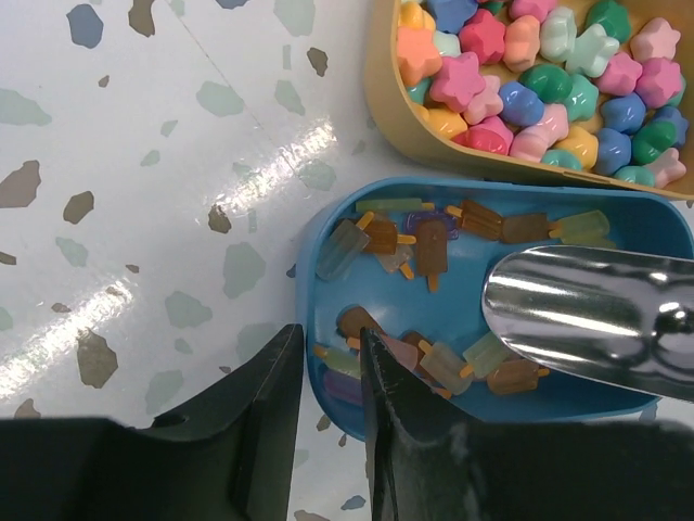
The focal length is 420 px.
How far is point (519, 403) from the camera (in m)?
0.197
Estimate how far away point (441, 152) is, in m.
0.167
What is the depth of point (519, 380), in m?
0.207
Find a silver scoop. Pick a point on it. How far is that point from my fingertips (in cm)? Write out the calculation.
Where the fingertips would meet: pixel (330, 334), depth ≈ 14.8 cm
Silver scoop: pixel (586, 315), depth ≈ 18.7 cm
Forward = object depth - fingertip depth = 18.7 - 14.8 = 3.9 cm
Right of the fingertips ≈ 11.2 cm
Down from the fingertips ≈ -0.1 cm
Straight-line distance = √(forward² + right² + down²) = √(3.9² + 11.2² + (-0.1)²) = 11.9 cm
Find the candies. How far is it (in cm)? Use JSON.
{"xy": [432, 241], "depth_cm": 19.4}
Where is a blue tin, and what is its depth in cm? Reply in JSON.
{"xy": [450, 309], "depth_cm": 20.3}
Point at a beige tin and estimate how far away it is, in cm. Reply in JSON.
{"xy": [382, 98], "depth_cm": 16.9}
